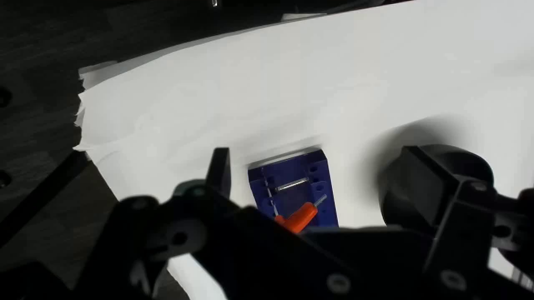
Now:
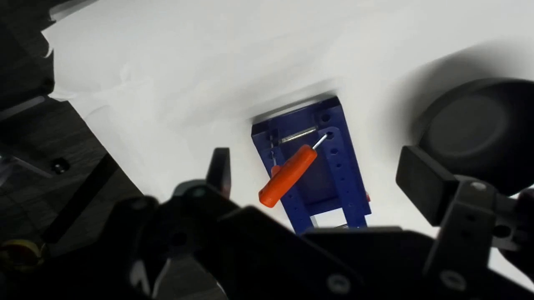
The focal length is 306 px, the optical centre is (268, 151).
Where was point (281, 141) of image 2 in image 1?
[277, 188]
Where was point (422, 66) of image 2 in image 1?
[390, 130]
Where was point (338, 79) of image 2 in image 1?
[323, 136]
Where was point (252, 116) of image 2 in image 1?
[248, 162]
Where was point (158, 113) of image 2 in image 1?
[162, 157]
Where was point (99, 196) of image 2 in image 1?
[44, 212]
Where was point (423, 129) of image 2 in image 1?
[388, 181]
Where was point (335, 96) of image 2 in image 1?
[320, 150]
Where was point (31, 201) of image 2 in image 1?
out of view
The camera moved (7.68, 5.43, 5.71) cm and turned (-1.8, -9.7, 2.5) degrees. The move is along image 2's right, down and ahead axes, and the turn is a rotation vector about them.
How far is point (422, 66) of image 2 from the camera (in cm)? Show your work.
Match in image 1: (390, 130)
Lens distortion: small
Corrected for the turn = (390, 130) rotated by (1.8, 9.7, -2.5) degrees = (454, 111)
Disparity in y = 111 − 66 = 45 px
Pixels from centre = 111 − 151 = -40 px
Depth = (focal length × move down − pixels from centre × move ahead) / disparity = (306 × 5.43 − (-40) × 5.71) / 45 = (1661.58 − (-228.4)) / 45 = 1889.98 / 45 = 42.0 cm
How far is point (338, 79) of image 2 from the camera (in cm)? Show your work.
Match in image 1: (323, 136)
Lens distortion: small
Corrected for the turn = (323, 136) rotated by (1.8, 9.7, -2.5) degrees = (378, 122)
Disparity in y = 122 − 79 = 43 px
Pixels from centre = 122 − 151 = -29 px
Depth = (focal length × move down − pixels from centre × move ahead) / disparity = (306 × 5.43 − (-29) × 5.71) / 43 = (1661.58 − (-165.59)) / 43 = 1827.17 / 43 = 42.5 cm
